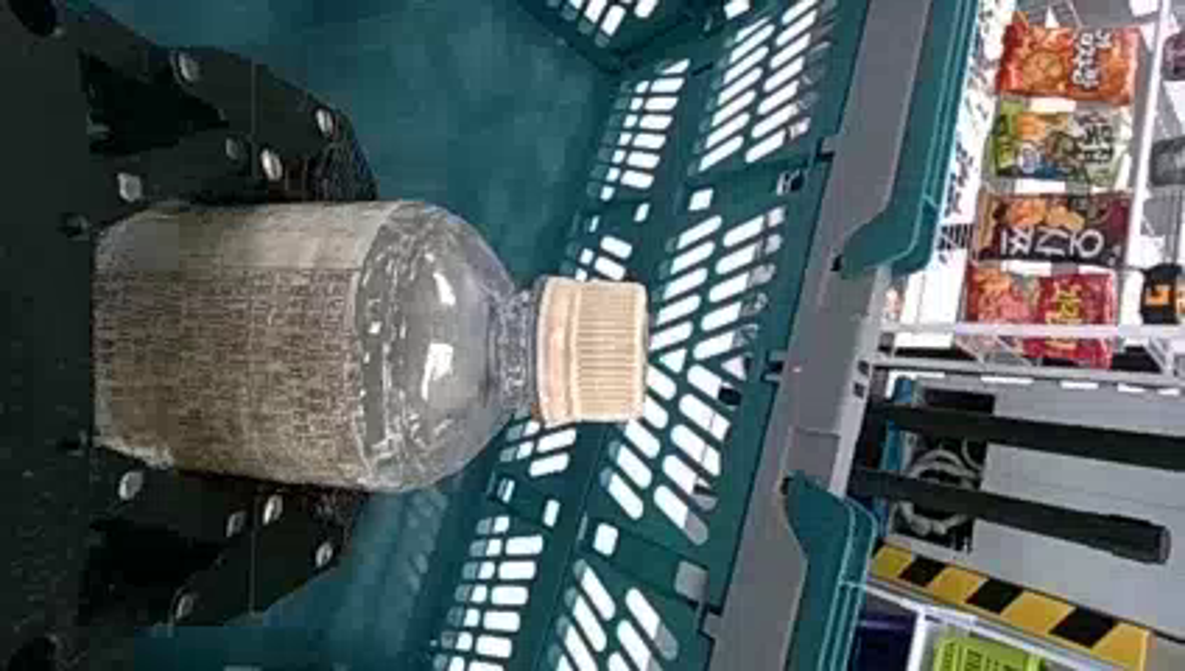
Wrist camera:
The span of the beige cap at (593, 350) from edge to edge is 0.024 metres.
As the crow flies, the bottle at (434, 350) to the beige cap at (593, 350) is 0.035 metres.
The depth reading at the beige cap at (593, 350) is 0.137 metres.
